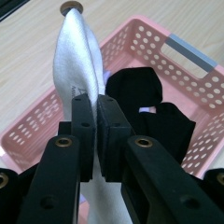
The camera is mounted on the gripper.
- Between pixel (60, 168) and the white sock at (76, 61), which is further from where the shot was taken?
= white sock at (76, 61)
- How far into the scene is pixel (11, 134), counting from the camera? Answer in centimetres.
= 25.2
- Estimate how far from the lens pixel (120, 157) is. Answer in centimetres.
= 8.7
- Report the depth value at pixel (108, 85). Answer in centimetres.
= 34.0
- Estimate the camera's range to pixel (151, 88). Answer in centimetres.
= 36.7
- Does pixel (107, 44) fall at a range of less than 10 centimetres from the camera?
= nope
